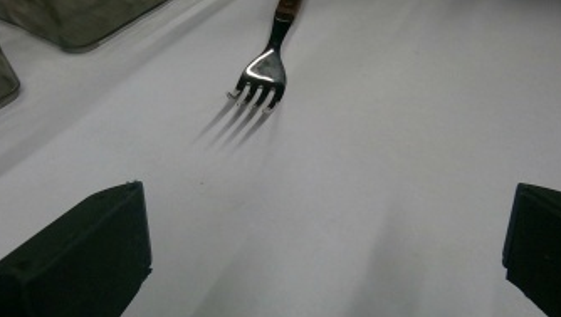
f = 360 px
camera to the surface at x=197, y=207 distance pls
Answer:
0.140 metres
From where this photo was taken, how far away is the surface at x=121, y=116?
Answer:
0.166 metres
How far back from the lens is the surface at x=308, y=91?
Answer:
0.192 metres
Is the camera closer to the surface at x=536, y=195 than to the surface at x=19, y=116?
Answer:
Yes
Which has the lower depth value, the surface at x=553, y=34 or the surface at x=193, y=294?
Answer:
The surface at x=193, y=294
Distance from the surface at x=197, y=207 to the surface at x=553, y=34?
Answer:
0.293 metres
